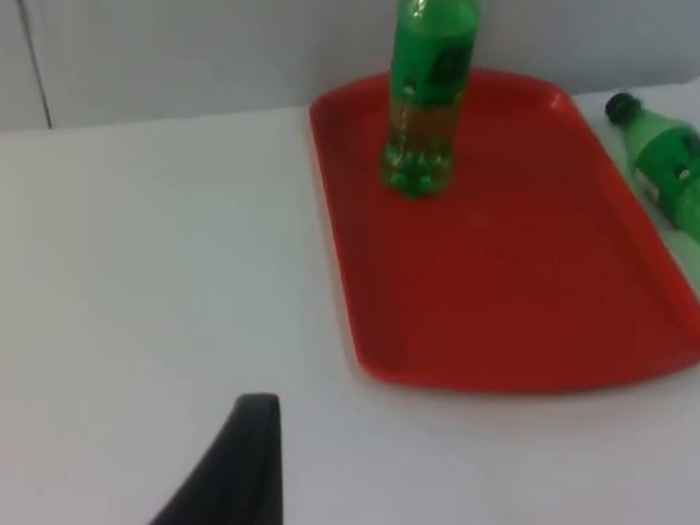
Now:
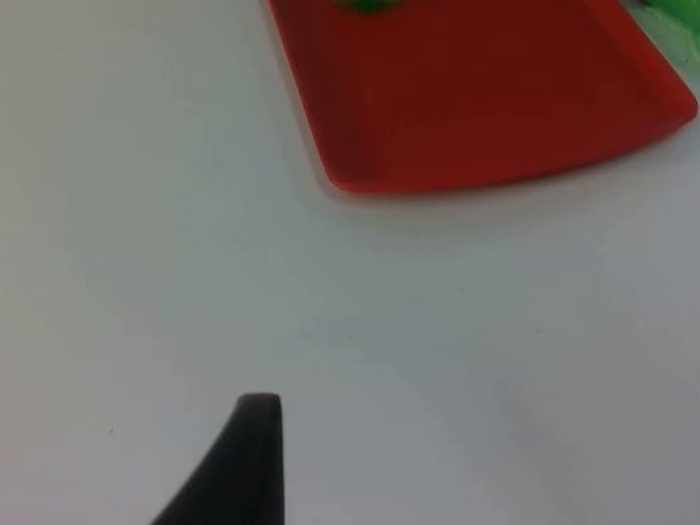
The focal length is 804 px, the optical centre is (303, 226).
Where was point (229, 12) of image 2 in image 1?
[283, 179]
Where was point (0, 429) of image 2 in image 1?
out of view
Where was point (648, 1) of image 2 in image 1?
[680, 227]
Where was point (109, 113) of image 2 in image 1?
[158, 263]
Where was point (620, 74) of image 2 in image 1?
[648, 296]
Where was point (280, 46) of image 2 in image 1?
[327, 219]
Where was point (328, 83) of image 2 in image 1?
[367, 262]
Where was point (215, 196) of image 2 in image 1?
[246, 361]
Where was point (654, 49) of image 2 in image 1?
[683, 277]
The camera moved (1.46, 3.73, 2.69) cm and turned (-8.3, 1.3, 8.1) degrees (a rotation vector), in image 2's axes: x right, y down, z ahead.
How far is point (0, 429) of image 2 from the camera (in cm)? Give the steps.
Same point in image 1: out of view, so can't triangulate
Depth ≈ 43.8 cm
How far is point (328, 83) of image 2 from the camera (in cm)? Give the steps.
Same point in image 1: (367, 262)
Lens distortion: small
Without the rotation = (367, 262) rotated by (8.3, -1.3, -8.1) degrees = (345, 138)
Disparity in y = 138 - 83 = 55 px
Pixels from centre = 138 - 226 = -88 px
Depth = (focal length * move down - pixels from centre * move ahead) / disparity = (804 * 3.73 - (-88) * 2.69) / 55 = (2998.92 - (-236.72)) / 55 = 3235.64 / 55 = 58.8 cm
